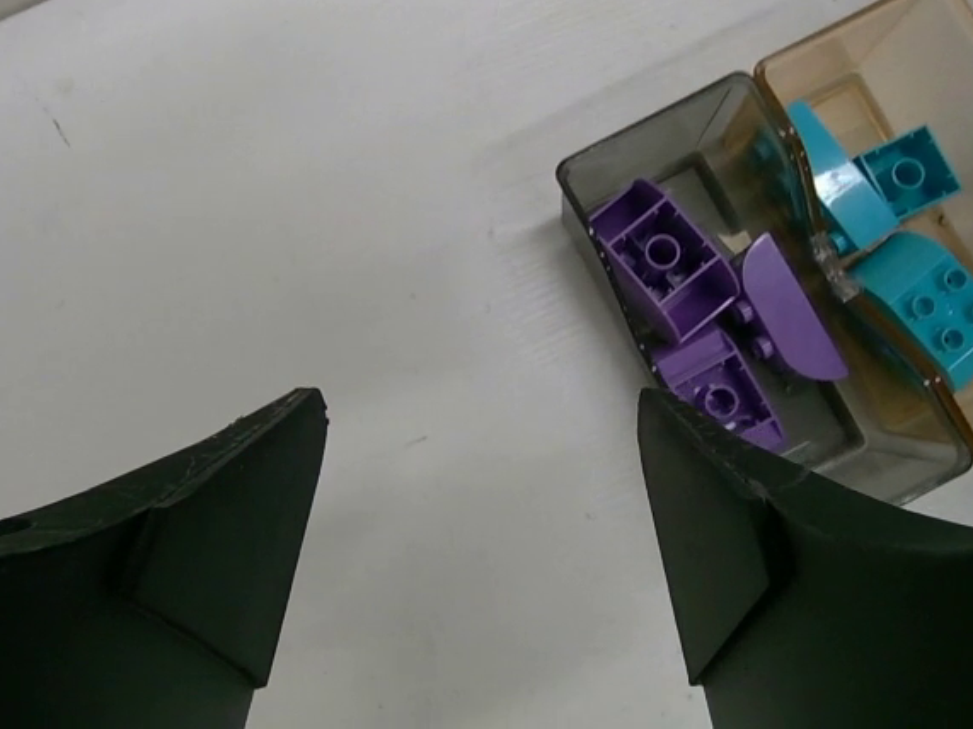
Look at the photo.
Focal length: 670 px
How far left/right must the TCP travel to sit in line with the amber container at (856, 22)? Measure in mm. No need to be exact. Don't use digits. One hundred forty-six millimetres to the right.
Would you say the purple bricks at (675, 263) is left or right of the gripper? Right.
In this picture, the smoky grey container at (653, 126) is left of the gripper or right? Right.
teleop check: sideways distance from claw to the teal bricks at (900, 167)? Measure in mm. No need to be exact. Don't use digits. One hundred seventy-two millimetres to the right.
how far ahead of the gripper tips is the teal bricks at (900, 167) along its axis
Measure in mm. No need to be exact. Don't use digits. One hundred forty-three millimetres.
What is the depth gap between the gripper fingertips and the smoky grey container at (653, 126), along the approach direction only? Measure in mm. No need to be exact. Don't use digits. One hundred thirty-one millimetres.
